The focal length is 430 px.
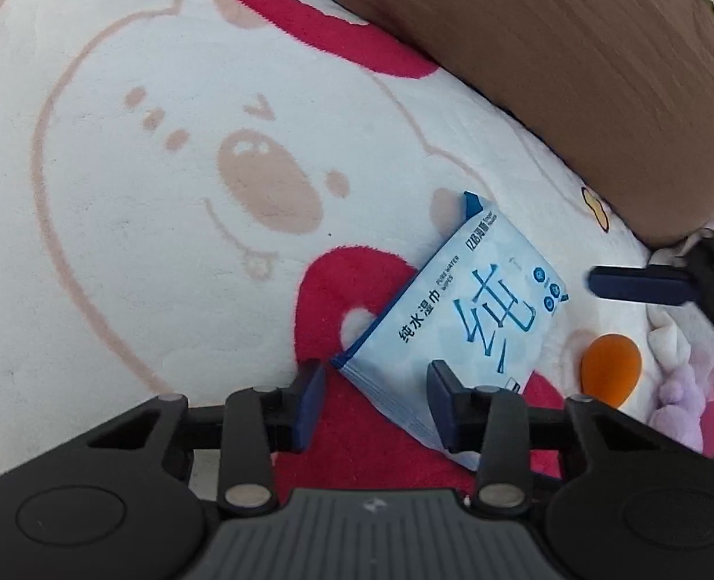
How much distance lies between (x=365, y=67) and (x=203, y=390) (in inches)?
7.34

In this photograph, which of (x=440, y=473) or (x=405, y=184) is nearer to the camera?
(x=440, y=473)

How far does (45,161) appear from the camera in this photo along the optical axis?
12.2 centimetres

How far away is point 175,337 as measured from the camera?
5.22 inches

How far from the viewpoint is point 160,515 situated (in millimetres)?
54

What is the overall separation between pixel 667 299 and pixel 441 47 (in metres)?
0.20

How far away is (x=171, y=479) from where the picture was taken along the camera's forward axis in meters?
0.06

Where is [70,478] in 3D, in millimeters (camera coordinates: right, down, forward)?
(-49, 33, 57)

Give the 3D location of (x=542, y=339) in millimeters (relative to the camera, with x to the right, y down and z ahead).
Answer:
(89, 25, 195)

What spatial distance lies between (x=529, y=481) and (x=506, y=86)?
0.27 metres

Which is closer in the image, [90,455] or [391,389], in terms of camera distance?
[90,455]

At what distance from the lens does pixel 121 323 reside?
0.407 feet

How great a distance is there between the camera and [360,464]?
5.93 inches

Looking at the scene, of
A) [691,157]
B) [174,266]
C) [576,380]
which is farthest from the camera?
[691,157]

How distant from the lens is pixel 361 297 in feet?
0.58

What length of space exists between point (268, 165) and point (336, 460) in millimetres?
119

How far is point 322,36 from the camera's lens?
21.0 centimetres
